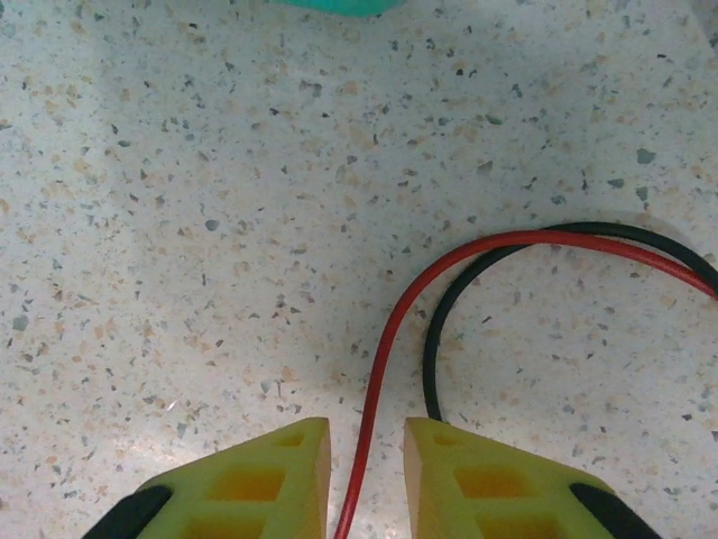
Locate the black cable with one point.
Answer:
(429,354)

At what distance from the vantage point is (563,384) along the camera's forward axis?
11.2 centimetres

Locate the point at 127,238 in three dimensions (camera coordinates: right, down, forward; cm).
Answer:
(-6.3, -1.0, 11.7)

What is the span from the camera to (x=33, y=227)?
11.9 centimetres

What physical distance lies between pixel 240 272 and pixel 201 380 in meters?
0.032

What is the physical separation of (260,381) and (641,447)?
0.330ft

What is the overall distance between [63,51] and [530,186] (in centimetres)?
12.6

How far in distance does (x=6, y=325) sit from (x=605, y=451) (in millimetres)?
167

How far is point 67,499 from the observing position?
0.412 feet

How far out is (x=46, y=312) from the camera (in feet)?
0.397

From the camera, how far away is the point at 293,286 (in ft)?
0.378

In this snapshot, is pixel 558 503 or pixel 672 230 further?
pixel 672 230

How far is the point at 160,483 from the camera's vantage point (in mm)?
65

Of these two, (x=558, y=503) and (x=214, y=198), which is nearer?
(x=558, y=503)

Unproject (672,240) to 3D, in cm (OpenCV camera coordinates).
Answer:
(7.3, -0.8, 10.2)

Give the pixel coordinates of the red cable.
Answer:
(385, 338)

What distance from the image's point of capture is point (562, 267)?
4.31 inches

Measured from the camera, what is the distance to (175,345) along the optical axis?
119 mm
